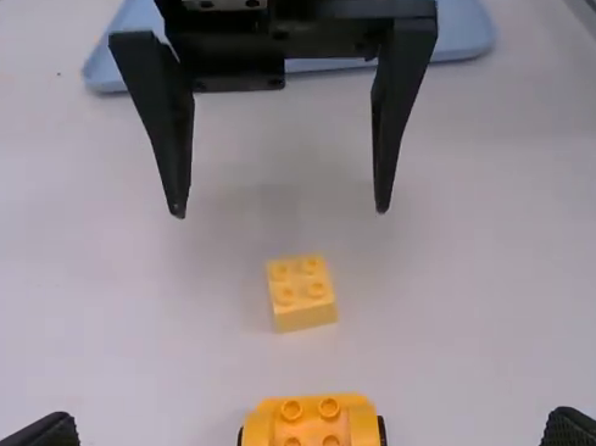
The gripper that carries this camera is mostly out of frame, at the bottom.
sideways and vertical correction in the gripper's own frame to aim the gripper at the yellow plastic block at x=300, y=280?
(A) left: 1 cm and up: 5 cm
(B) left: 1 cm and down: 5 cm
(B)
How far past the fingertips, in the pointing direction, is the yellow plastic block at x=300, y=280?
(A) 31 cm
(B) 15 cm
(B)
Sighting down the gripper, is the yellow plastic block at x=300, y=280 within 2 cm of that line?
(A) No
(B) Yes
(A)
